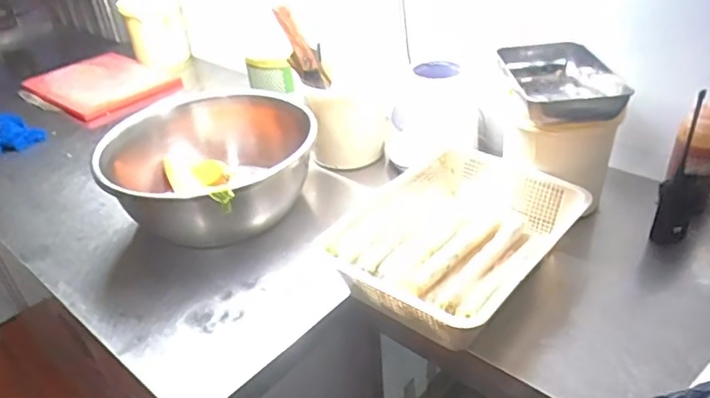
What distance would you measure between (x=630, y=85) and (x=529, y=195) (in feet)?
0.675

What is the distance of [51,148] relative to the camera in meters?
1.307

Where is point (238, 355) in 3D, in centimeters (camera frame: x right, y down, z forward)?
(-16.3, 21.9, 78.0)

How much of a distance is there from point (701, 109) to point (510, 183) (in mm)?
279

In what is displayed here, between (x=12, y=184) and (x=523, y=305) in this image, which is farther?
(x=12, y=184)

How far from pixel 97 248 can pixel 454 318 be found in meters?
0.686

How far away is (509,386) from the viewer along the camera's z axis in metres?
0.677

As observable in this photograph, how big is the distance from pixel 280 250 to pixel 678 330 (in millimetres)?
598

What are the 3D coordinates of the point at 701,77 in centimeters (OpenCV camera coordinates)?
(48.4, -17.1, 78.1)

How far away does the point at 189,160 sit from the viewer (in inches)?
43.26

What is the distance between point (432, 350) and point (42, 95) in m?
1.377

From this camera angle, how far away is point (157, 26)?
1.652 m

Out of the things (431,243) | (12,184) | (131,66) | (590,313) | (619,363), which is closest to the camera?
(619,363)

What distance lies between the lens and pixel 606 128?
2.612ft

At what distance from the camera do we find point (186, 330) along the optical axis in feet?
2.666

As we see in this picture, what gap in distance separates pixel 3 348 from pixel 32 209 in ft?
3.185

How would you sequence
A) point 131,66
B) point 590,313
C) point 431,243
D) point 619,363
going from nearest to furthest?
point 619,363
point 590,313
point 431,243
point 131,66

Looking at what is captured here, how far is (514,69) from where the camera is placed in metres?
0.886

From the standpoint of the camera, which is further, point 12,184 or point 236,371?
point 12,184

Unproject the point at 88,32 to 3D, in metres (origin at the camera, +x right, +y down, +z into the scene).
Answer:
(-1.031, -0.647, 2.159)

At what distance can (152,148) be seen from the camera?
1049mm

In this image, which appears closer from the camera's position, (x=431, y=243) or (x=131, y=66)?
(x=431, y=243)

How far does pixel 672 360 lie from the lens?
65.7 centimetres
